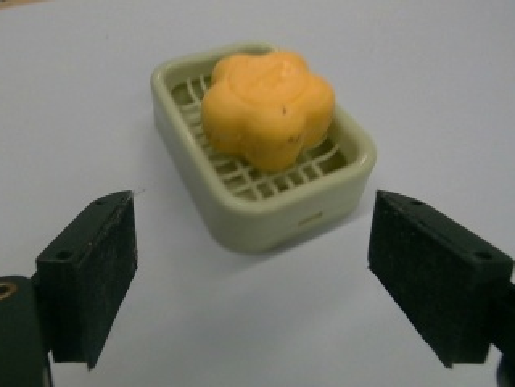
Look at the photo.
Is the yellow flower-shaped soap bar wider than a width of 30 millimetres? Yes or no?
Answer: Yes.
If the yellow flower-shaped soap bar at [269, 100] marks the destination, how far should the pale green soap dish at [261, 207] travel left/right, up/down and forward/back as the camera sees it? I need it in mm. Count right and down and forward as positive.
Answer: [5, -47, 7]
